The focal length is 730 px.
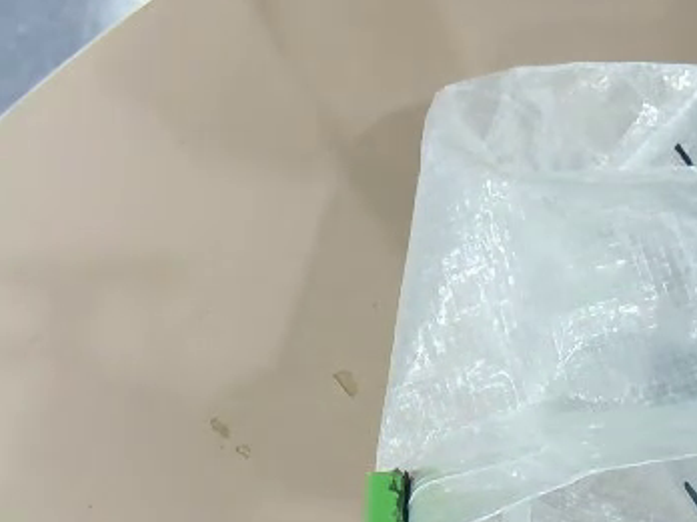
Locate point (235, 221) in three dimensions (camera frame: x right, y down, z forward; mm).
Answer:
(-49, -18, 313)

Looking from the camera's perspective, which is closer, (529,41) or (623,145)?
(623,145)

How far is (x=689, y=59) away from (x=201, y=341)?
0.28 m

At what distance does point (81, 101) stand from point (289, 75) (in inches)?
3.72

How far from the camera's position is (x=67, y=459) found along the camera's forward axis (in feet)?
1.00

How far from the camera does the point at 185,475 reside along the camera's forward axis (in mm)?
310

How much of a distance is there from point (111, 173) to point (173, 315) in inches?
2.69

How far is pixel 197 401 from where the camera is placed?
1.021 ft

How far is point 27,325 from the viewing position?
30.4 centimetres

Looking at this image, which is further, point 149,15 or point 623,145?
point 149,15

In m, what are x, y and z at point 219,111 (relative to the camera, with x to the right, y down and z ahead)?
(-0.057, -0.066, 0.313)

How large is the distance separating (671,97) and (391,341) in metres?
0.16

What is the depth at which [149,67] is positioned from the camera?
1.020ft

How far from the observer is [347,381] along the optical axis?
31.7cm

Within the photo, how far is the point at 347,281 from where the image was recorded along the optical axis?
0.32m

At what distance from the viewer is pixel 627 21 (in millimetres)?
331

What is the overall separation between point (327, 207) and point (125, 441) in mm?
137

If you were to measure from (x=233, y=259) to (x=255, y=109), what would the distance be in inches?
2.61

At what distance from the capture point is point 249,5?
31.5 centimetres

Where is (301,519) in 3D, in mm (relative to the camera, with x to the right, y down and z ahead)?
(-23, 116, 315)

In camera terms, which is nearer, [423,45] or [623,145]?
[623,145]
